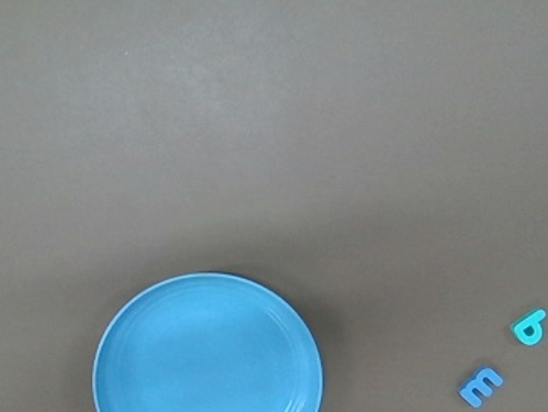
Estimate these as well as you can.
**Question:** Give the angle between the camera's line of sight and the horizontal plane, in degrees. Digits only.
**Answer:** 83

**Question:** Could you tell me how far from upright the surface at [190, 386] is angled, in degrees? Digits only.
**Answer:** 89

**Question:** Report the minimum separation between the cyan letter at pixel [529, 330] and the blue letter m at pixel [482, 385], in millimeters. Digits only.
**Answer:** 36

